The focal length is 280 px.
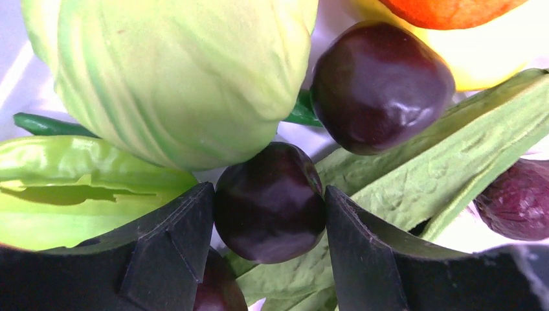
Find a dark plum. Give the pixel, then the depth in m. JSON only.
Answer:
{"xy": [270, 195], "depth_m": 0.120}

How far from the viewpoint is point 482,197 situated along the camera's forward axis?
17.1cm

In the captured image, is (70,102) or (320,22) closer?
(70,102)

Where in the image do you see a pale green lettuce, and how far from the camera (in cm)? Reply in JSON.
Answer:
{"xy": [175, 72], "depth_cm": 7.5}

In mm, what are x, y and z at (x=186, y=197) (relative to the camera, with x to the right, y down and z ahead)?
(-36, 15, 109)

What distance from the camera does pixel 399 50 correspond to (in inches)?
4.38

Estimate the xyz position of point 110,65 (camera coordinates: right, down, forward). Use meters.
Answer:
(-0.046, -0.026, 0.076)

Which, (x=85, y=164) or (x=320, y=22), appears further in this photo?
(x=320, y=22)

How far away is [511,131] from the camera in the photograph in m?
0.149

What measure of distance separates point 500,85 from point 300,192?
0.137 metres

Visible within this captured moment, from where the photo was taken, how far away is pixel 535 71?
0.156 metres

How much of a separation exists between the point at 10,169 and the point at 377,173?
170mm

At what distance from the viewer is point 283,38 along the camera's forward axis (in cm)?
8.3

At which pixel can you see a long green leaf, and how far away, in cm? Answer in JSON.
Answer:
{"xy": [440, 156], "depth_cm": 15.1}

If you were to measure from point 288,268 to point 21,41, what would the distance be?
168mm

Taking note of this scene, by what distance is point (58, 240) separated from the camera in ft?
0.421

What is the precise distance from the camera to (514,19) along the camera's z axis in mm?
139

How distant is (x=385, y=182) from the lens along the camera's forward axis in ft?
0.500

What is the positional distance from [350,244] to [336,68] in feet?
0.245

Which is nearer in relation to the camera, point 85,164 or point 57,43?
point 57,43
